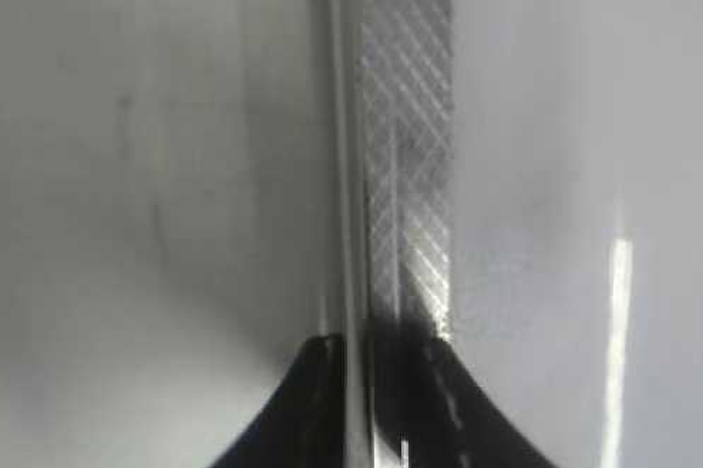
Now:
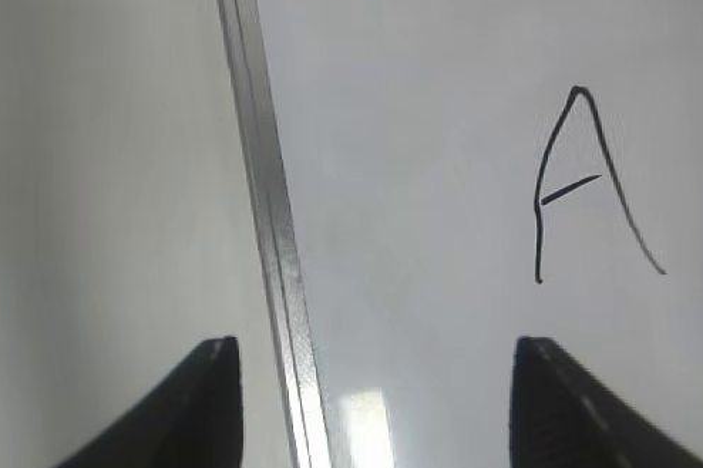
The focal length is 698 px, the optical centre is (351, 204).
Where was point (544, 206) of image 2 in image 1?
out of view
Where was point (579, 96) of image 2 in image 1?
out of view
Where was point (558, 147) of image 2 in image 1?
out of view
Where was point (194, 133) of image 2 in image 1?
out of view
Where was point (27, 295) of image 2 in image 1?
out of view
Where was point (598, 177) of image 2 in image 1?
out of view
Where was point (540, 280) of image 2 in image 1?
out of view
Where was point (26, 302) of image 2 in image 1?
out of view
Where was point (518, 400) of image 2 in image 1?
on the gripper
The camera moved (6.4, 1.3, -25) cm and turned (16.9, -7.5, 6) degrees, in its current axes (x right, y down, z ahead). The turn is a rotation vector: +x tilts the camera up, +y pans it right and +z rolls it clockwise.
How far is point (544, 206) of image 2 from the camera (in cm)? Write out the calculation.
In image 1: out of view, so can't triangulate
Depth ≈ 38.9 cm
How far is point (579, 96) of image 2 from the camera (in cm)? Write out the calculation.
In image 1: out of view, so can't triangulate
Depth ≈ 39.6 cm
